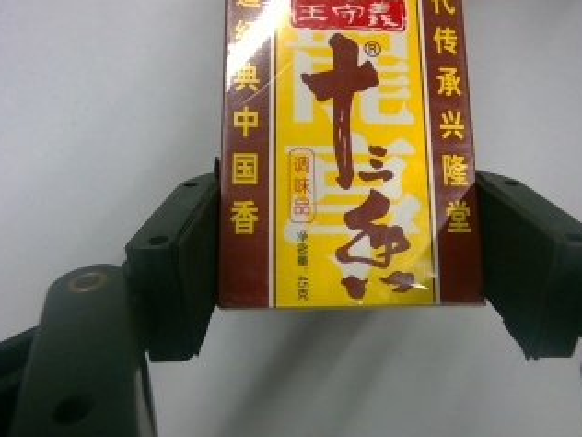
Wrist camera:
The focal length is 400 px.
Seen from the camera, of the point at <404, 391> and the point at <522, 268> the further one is the point at <404, 391>.
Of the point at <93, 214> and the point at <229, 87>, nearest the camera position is the point at <229, 87>.
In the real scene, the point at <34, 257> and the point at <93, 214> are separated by twenty-one millimetres, point to point.
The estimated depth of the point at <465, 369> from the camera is one hundred twenty-eight millimetres.
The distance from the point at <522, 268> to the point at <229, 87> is sixty-nine millimetres.
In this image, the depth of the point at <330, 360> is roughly one hundred twenty-seven millimetres.
